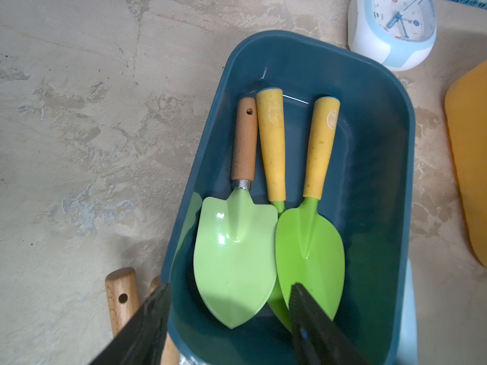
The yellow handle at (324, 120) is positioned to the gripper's right.
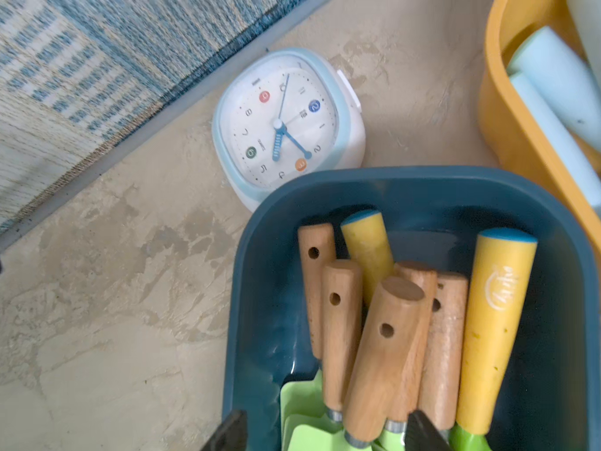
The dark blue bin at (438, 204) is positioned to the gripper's right.
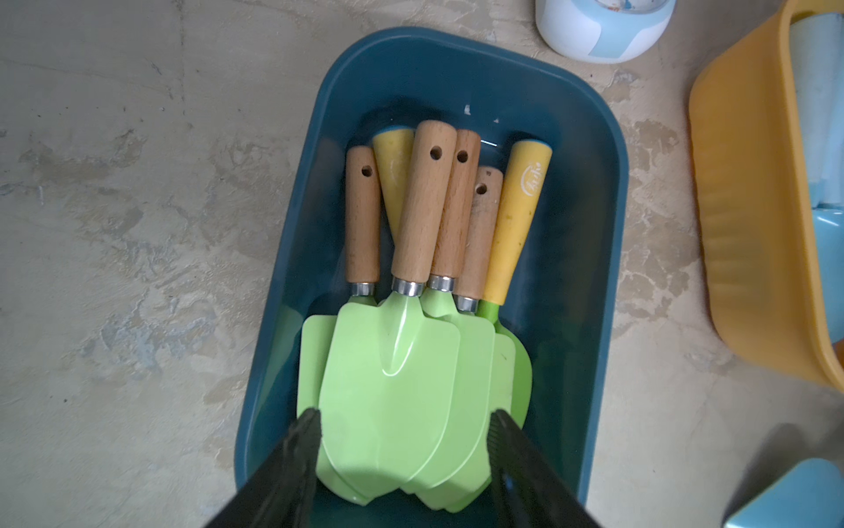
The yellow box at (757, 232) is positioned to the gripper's right.
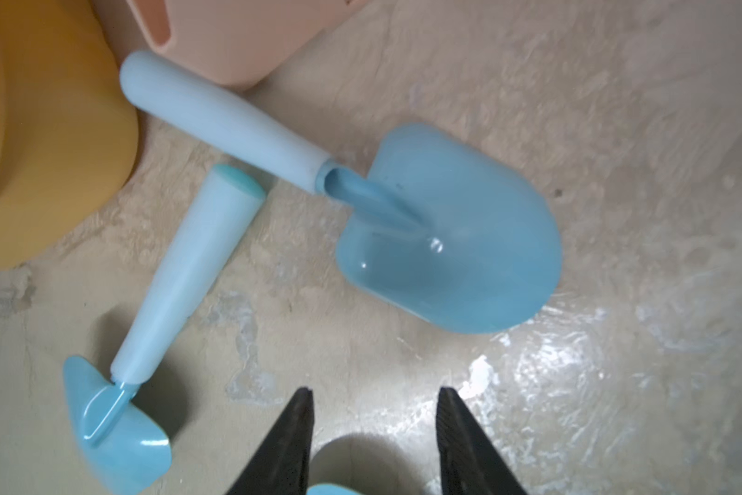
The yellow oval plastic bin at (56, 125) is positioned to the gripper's left.
